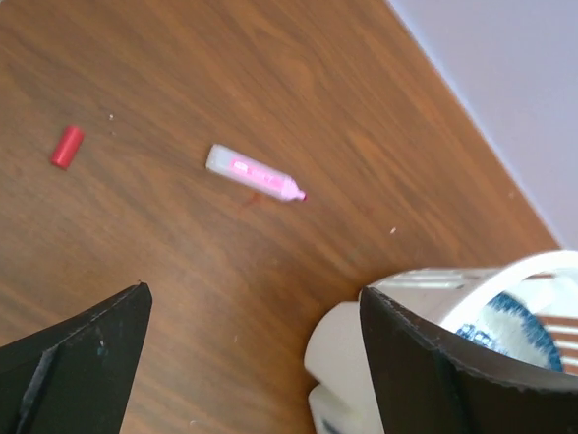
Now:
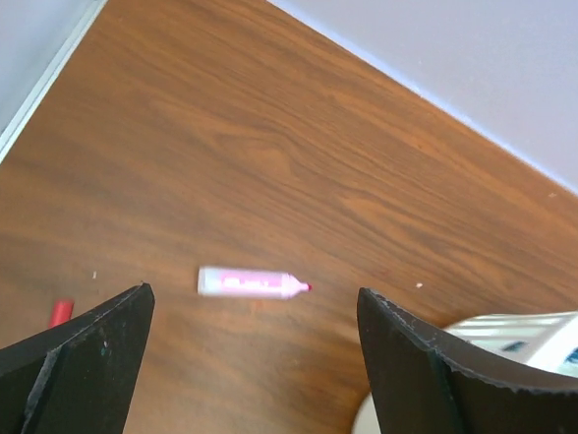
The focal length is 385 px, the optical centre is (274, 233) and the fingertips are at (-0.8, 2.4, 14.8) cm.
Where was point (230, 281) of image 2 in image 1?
[239, 167]
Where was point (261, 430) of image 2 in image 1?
[231, 312]
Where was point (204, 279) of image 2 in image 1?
[215, 157]
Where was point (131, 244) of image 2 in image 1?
[153, 100]
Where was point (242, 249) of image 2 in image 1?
[255, 142]
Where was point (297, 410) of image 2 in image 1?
[266, 305]
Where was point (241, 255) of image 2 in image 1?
[252, 147]
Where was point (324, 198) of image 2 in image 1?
[336, 125]
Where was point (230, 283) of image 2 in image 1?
[238, 169]
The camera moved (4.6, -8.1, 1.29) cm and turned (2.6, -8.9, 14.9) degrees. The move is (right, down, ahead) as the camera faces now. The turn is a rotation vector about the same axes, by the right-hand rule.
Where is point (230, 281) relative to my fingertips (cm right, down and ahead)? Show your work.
In image 1: (239, 167)
Lens distortion: small
Corrected for the turn = (239, 167) rotated by (-2.6, 8.9, -14.9) degrees = (285, 188)
Disparity in y = 188 - 281 = -93 px
Pixels from centre = 188 - 233 = -45 px
Depth = (focal length × move down - pixels from centre × move ahead) / disparity = (385 × (-8.1) - (-45) × 1.29) / (-93) = (-3118.5 - (-58.05)) / (-93) = -3060.45 / (-93) = 32.9 cm
Right of the camera = (x - centre x) × depth / focal length = (230 - 274) × 32.9 / 385 = -3.8 cm
Down from the camera = (y - centre y) × depth / focal length = (281 - 233) × 32.9 / 385 = 4.1 cm
From the fingertips = (right, down, depth) - fingertips = (-3.8, 4.1, 32.9) - (-0.8, 2.4, 14.8) = (-3.0, 1.7, 18.1) cm
Between the fingers? no
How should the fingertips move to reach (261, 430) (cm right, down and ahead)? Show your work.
In image 1: (231, 312)
Lens distortion: small
Corrected for the turn = (231, 312) rotated by (-2.6, 8.9, -14.9) degrees = (314, 331)
Disparity in y = 331 - 430 = -99 px
Pixels from centre = 331 - 233 = 98 px
Depth = (focal length × move down - pixels from centre × move ahead) / disparity = (385 × (-8.1) - 98 × 1.29) / (-99) = (-3118.5 - 126.42) / (-99) = -3244.92 / (-99) = 32.8 cm
Right of the camera ≈ -1.1 cm
Down from the camera ≈ 17.0 cm
From the fingertips = (right, down, depth) - fingertips = (-1.1, 17.0, 32.8) - (-0.8, 2.4, 14.8) = (-0.3, 14.6, 18.0) cm
Between the fingers? no
